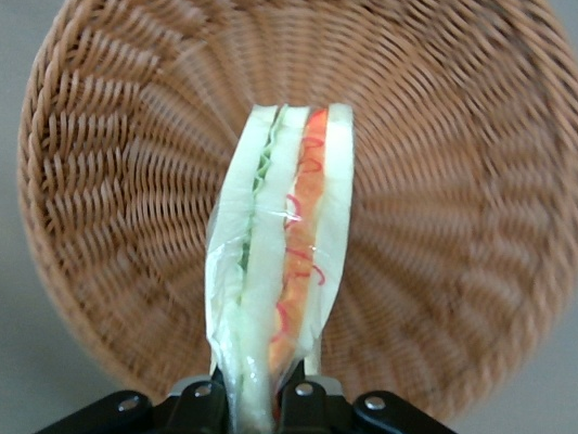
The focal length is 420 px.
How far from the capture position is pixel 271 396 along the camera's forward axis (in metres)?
0.123

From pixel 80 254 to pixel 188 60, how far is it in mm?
130

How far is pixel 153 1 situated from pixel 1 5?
119mm

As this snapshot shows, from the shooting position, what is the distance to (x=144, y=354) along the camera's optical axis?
0.838 ft

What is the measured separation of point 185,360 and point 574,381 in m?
0.254

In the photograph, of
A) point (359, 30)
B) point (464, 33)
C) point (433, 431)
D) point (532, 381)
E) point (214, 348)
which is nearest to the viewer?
point (433, 431)

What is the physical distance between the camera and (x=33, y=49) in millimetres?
267

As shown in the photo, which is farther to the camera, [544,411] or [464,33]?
[544,411]

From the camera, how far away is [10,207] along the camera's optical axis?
0.955 ft

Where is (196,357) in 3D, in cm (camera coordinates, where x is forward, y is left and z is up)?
(26.6, 5.8, -8.9)

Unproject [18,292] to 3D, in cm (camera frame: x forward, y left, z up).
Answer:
(30.4, 19.4, -5.4)

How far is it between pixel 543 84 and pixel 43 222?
263mm

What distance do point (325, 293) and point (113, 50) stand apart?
0.581ft

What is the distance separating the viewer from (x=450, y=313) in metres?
0.246

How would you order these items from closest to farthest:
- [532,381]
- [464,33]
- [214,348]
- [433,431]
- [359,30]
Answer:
[433,431] < [214,348] < [464,33] < [359,30] < [532,381]

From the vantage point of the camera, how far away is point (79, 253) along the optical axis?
24.9cm

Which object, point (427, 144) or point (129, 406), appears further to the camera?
point (427, 144)

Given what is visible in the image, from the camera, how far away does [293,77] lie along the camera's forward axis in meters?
0.240

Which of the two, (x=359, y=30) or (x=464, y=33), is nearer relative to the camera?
(x=464, y=33)

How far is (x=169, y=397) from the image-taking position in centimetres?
12.0

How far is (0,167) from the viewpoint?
0.286 meters

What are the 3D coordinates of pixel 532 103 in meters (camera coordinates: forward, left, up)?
(0.198, -0.116, 0.054)

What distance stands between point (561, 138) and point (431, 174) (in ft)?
0.221
